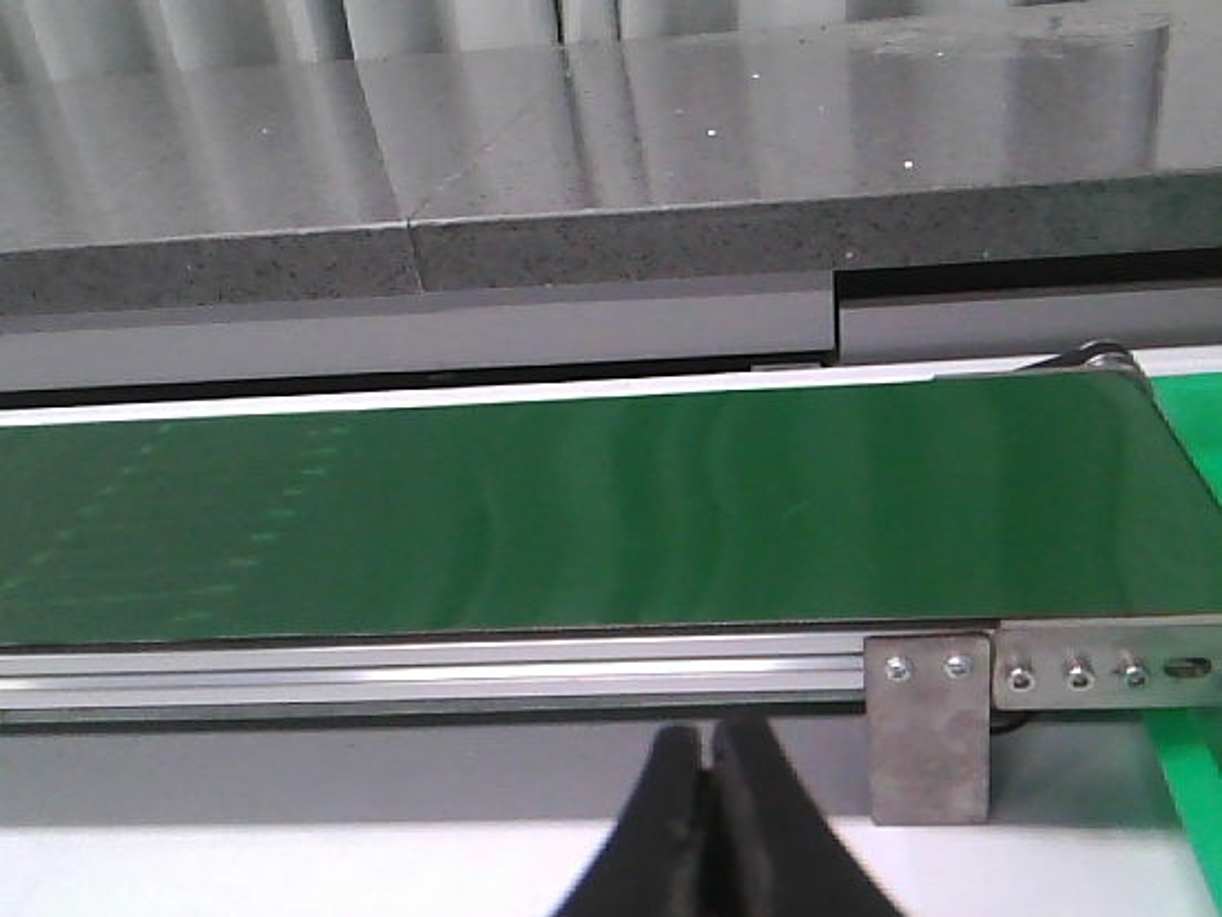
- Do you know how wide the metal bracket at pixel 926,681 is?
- 3.2 cm
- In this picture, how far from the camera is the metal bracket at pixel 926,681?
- 28.9 cm
